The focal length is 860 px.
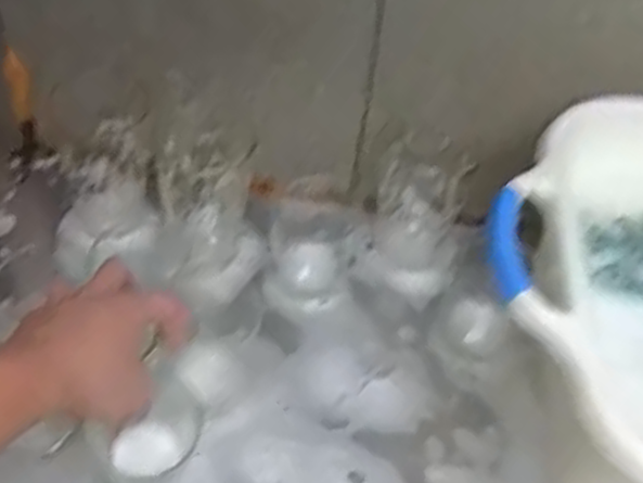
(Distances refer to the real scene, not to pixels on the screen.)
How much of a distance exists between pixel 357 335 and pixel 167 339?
0.653 ft

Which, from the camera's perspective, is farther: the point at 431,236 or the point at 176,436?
the point at 431,236

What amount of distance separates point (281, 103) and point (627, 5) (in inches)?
12.13

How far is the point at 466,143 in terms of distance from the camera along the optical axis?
796 millimetres

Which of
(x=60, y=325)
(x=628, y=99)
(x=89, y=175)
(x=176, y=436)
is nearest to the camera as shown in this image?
(x=60, y=325)

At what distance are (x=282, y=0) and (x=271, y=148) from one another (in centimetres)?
14.8

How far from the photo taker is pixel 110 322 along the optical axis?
22.46 inches

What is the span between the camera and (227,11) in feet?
2.499

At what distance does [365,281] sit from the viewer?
0.818 metres

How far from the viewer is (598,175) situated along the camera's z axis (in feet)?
2.296

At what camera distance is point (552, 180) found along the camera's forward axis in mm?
651

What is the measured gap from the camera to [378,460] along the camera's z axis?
68.0 centimetres

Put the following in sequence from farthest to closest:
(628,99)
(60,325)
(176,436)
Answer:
(628,99)
(176,436)
(60,325)

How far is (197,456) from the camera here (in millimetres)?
663

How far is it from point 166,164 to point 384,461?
1.034ft

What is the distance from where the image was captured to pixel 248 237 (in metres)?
0.802

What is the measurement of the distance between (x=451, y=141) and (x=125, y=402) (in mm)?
394

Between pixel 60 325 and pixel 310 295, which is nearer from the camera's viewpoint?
pixel 60 325

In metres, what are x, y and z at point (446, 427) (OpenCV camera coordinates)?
(0.102, 0.152, 0.710)

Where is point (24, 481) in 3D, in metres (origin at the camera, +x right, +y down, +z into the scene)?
(-0.221, 0.179, 0.633)

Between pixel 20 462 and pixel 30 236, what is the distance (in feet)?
0.832

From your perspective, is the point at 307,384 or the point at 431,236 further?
the point at 431,236

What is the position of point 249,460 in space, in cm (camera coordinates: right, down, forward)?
(-5.6, 17.0, 66.7)
